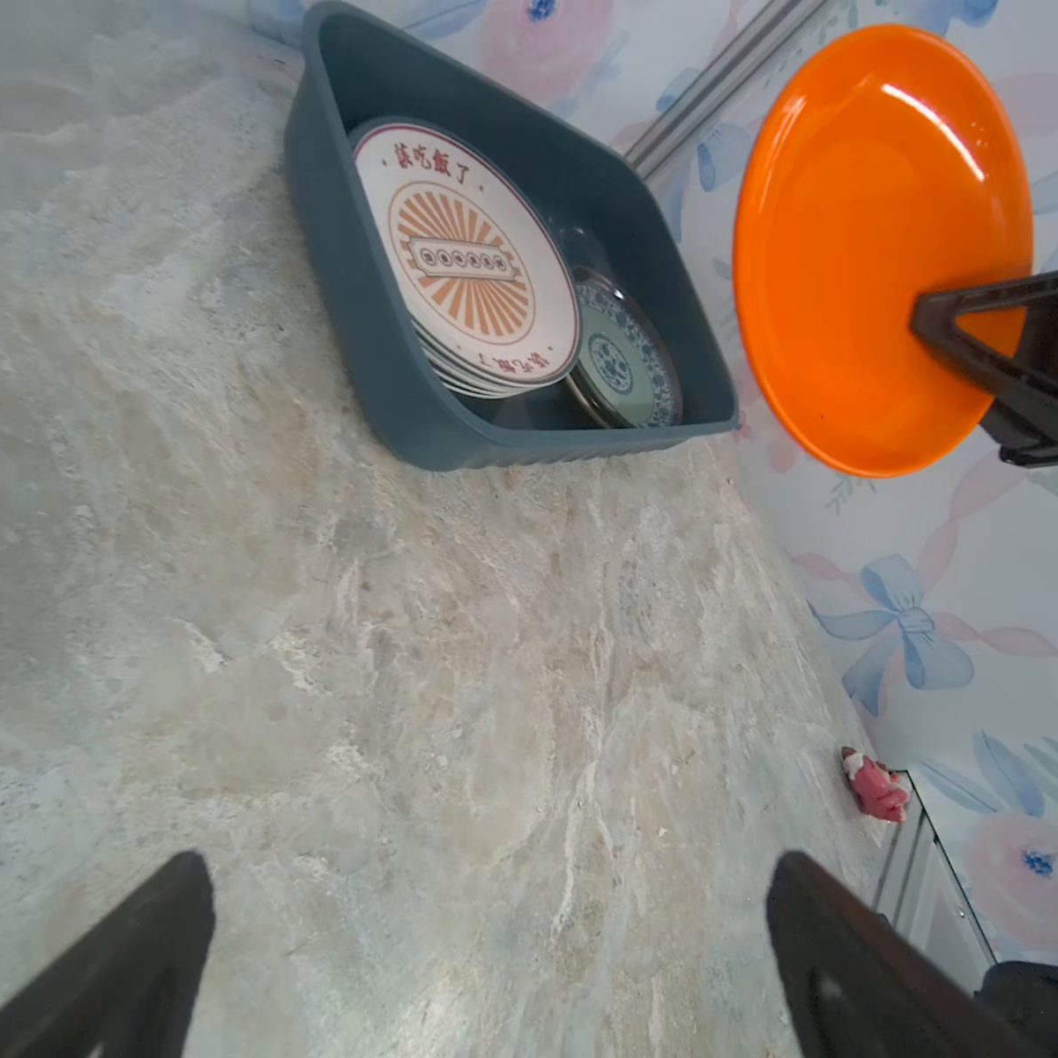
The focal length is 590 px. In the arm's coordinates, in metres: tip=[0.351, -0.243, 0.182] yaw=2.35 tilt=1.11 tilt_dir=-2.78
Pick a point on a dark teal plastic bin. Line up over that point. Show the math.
Dark teal plastic bin: pixel (372, 71)
Going straight down, the gripper lands at: (201, 878)
Gap right in the image ≈ -0.007 m, after correcting for the viewing angle (in raw pixels, the point is right of the landing spot)
Gap up in the image ≈ 0.391 m
Image right, in the arm's axes = (cos(yaw), sin(yaw)) = (cos(2.35), sin(2.35)) = (-0.703, 0.711)
Image up, in the arm's axes = (-sin(yaw), cos(yaw)) = (-0.711, -0.703)
Move = gap right × image right + gap up × image up = -0.007 × (-0.703, 0.711) + 0.391 × (-0.711, -0.703) = (-0.273, -0.280) m
Goal = tip + move = (0.351, -0.243) + (-0.273, -0.280) = (0.078, -0.523) m
Distance to move = √((-0.273)² + (-0.280)²) = 0.391 m
Lined up before moving (within 0.02 m)? 0.391 ≥ 0.02, so no
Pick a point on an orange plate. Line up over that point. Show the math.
Orange plate: pixel (883, 196)
Going straight down, the gripper lands at: (201, 878)
Gap right in the image ≈ 0.151 m
Gap up in the image ≈ 0.228 m
Image right, in the arm's axes = (cos(yaw), sin(yaw)) = (cos(2.35), sin(2.35)) = (-0.703, 0.711)
Image up, in the arm's axes = (-sin(yaw), cos(yaw)) = (-0.711, -0.703)
Move = gap right × image right + gap up × image up = 0.151 × (-0.703, 0.711) + 0.228 × (-0.711, -0.703) = (-0.268, -0.053) m
Goal = tip + move = (0.351, -0.243) + (-0.268, -0.053) = (0.083, -0.296) m
Distance to move = √((-0.268)² + (-0.053)²) = 0.273 m
Lined up before moving (within 0.02 m)? 0.273 ≥ 0.02, so no
